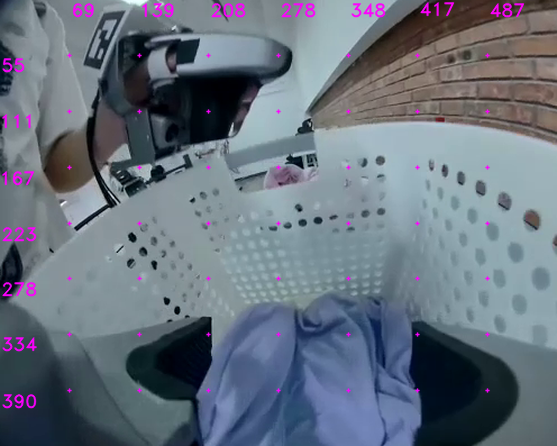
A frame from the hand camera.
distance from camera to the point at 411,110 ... 57.3 centimetres
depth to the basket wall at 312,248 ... 17.0 centimetres
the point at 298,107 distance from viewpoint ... 340.0 centimetres
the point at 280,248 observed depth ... 17.6 centimetres
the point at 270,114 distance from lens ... 361.8 centimetres
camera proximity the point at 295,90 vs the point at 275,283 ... the point at 275,283
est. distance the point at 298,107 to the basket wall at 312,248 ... 415.5 centimetres
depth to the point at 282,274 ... 19.2 centimetres
